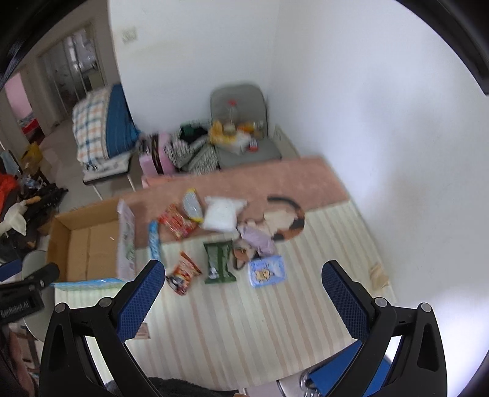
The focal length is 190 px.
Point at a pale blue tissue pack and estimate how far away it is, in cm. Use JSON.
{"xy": [267, 270], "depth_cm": 48.2}
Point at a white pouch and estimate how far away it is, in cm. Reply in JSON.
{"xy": [222, 214], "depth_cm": 54.2}
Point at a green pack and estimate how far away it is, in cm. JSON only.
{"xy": [218, 261], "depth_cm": 47.8}
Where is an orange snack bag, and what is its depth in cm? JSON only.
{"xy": [183, 272], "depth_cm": 46.1}
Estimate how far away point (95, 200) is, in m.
1.441
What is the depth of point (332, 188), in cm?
68.8
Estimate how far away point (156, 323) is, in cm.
40.6
